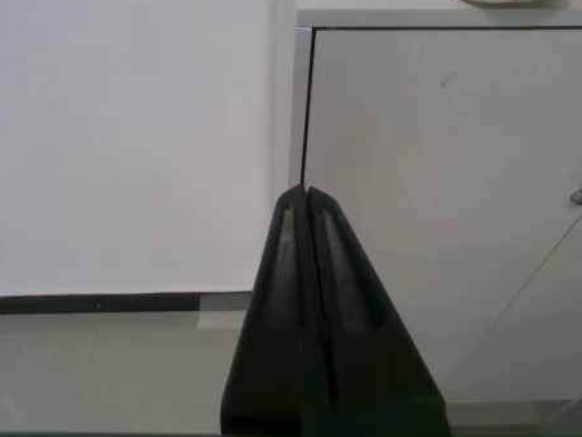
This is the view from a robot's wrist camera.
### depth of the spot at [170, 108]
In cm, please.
54 cm

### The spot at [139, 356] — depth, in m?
0.80 m

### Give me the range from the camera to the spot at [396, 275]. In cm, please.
39 cm

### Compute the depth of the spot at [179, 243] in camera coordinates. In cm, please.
72 cm

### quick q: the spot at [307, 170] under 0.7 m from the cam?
yes

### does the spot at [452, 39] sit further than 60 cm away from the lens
no

